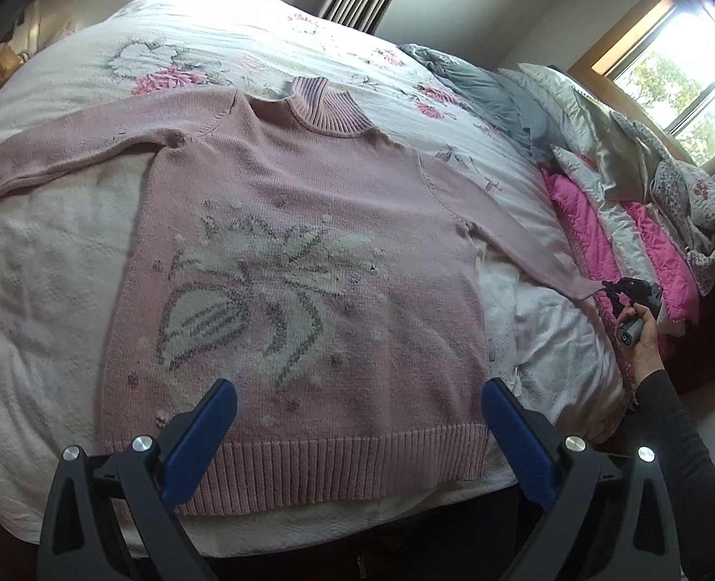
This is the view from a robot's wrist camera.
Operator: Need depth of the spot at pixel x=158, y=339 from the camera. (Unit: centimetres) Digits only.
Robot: 20.9
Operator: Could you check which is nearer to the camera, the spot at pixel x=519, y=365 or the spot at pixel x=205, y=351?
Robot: spot at pixel x=205, y=351
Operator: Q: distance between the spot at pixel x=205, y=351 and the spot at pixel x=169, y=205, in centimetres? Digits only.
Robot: 14.7
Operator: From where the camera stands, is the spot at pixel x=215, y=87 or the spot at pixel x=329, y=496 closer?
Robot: spot at pixel x=329, y=496
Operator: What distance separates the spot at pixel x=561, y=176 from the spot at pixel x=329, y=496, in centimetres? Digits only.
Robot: 108.4
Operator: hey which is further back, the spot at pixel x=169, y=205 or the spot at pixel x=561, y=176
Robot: spot at pixel x=561, y=176
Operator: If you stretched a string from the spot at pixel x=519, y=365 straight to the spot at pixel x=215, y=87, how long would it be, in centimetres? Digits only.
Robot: 63.2
